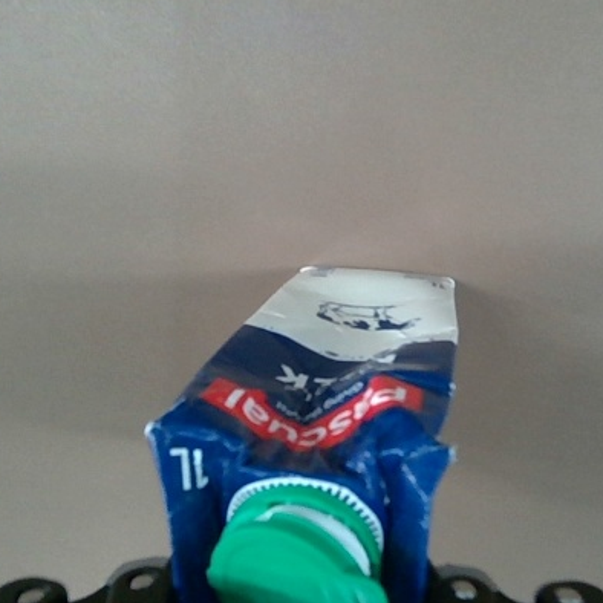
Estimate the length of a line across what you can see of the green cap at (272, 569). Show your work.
True span ≈ 3.2 cm
Endpoints: (208, 568), (378, 572)
Span in the image = √((378 − 208)² + (572 − 568)²) = 170 px
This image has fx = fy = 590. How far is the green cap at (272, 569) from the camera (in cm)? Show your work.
Distance = focal length × true span / span in the image = 590 × 3.2 / 170 = 11.1 cm
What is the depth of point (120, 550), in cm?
35.6
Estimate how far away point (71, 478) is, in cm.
34.3
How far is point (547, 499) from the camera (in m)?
0.314
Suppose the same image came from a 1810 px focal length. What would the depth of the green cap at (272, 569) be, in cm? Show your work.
Distance = focal length × true span / span in the image = 1810 × 3.2 / 170 = 34.1 cm
